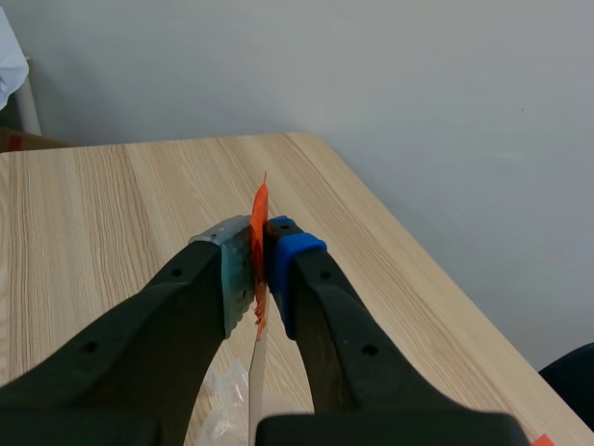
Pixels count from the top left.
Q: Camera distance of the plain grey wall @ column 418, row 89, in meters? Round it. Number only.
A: 0.73
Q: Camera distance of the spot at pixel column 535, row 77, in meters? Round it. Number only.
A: 0.68
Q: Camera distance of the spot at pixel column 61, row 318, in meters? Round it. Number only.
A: 0.41
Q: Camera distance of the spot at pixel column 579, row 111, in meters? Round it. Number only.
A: 0.71
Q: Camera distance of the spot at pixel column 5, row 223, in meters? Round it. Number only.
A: 0.48
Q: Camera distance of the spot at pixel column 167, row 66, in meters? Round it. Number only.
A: 0.77
